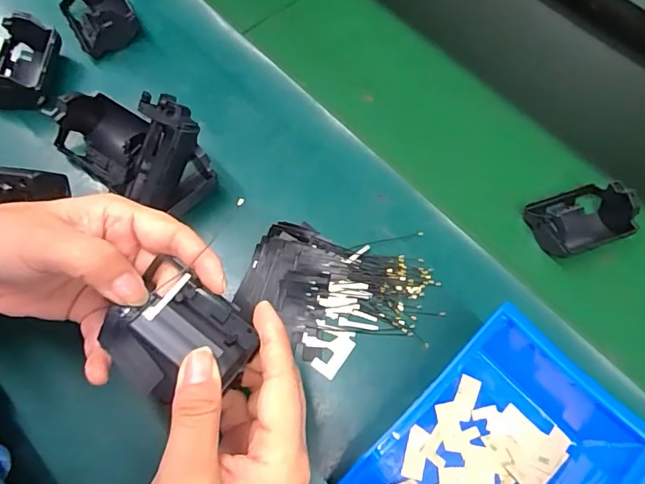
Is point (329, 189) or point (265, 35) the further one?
point (265, 35)

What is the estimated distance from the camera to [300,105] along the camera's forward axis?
403 mm

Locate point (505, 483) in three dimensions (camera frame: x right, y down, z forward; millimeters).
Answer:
(113, 149, 291)

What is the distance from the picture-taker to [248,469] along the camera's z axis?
19.5cm

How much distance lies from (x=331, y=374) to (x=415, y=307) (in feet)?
0.247

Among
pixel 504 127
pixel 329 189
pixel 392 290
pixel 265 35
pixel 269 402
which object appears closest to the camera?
pixel 269 402

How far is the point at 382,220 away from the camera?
36.1 centimetres

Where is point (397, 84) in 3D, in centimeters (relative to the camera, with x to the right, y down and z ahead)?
(7.5, -15.6, 45.5)

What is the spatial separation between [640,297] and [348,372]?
0.793 ft

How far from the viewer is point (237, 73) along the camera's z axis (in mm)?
415

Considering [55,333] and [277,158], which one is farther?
[277,158]

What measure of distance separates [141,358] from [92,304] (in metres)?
0.066

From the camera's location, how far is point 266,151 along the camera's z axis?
393mm

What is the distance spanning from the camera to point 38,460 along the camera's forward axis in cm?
30.9

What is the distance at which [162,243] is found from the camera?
249 millimetres

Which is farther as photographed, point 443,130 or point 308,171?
point 443,130

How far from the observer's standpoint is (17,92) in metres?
0.382

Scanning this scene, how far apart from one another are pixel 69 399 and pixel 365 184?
0.843 feet

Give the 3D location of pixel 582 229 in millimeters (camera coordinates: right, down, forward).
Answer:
(209, -10, 366)

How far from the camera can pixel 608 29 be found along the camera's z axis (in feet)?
1.518

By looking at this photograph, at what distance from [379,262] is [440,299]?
52 millimetres

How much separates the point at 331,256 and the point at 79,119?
0.228 m

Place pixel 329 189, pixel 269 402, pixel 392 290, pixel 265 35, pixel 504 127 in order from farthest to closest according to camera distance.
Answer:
pixel 265 35, pixel 504 127, pixel 329 189, pixel 392 290, pixel 269 402
